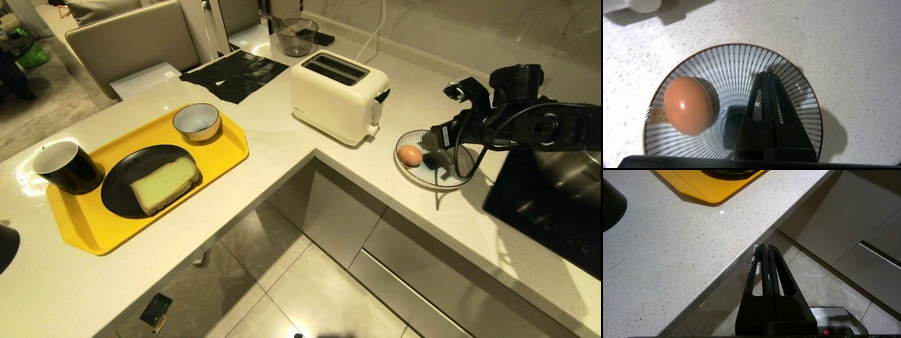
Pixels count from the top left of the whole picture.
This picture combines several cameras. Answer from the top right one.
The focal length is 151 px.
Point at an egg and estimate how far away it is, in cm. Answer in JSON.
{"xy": [688, 105], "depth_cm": 13.4}
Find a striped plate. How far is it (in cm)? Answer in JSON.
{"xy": [801, 77], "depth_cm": 17.5}
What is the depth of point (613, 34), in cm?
17.6
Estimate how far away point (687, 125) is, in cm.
13.6
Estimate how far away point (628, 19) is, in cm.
18.1
